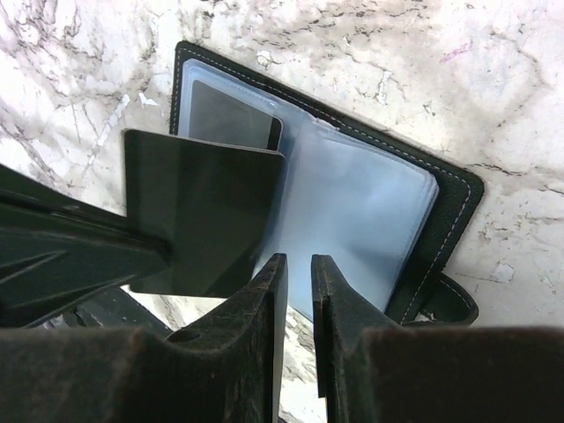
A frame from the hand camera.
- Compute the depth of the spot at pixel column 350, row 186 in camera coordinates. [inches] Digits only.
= 5.9
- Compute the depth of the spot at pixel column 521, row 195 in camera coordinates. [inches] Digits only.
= 4.6
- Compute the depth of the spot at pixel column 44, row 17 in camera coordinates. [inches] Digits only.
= 11.1
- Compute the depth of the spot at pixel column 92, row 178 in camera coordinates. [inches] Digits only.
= 12.4
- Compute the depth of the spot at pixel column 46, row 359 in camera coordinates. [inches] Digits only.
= 1.3
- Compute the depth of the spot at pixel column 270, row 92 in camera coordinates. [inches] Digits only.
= 6.5
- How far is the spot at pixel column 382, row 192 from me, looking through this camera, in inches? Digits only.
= 5.5
